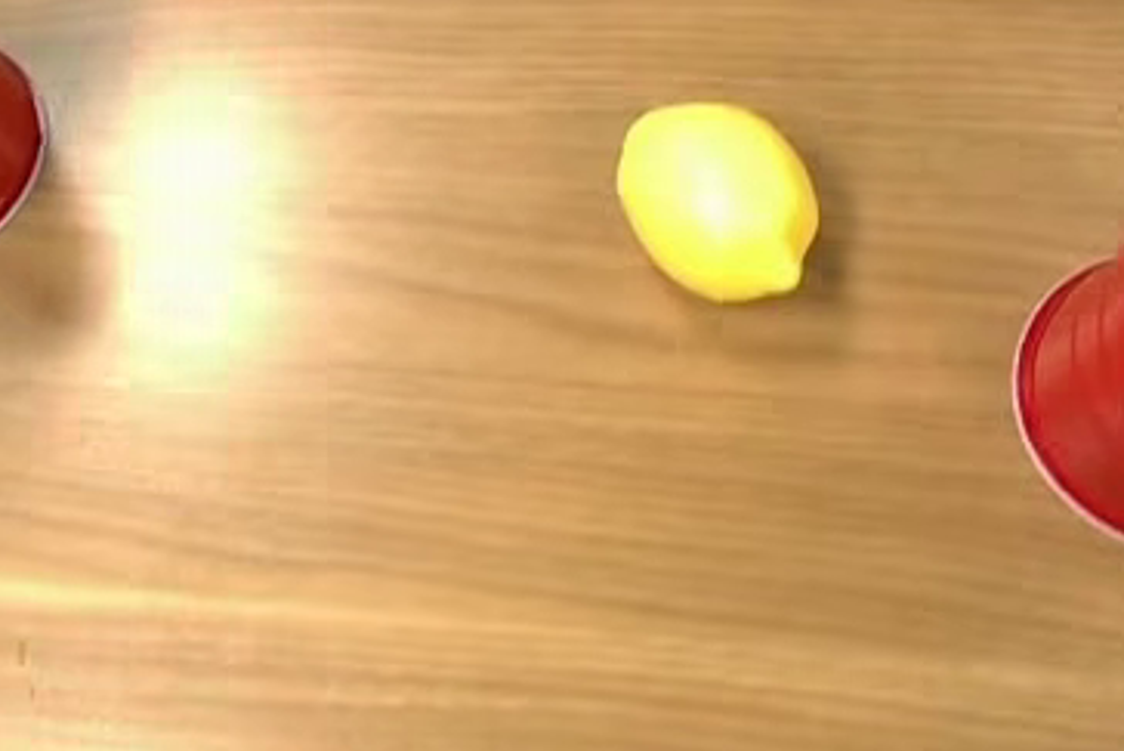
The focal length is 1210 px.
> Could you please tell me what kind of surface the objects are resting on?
A light brown wood-grain surface
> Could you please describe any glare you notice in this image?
A bright reflection at the upper left
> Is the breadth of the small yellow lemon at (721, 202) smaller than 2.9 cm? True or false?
False
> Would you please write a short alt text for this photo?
A lemon between two partly visible red cups
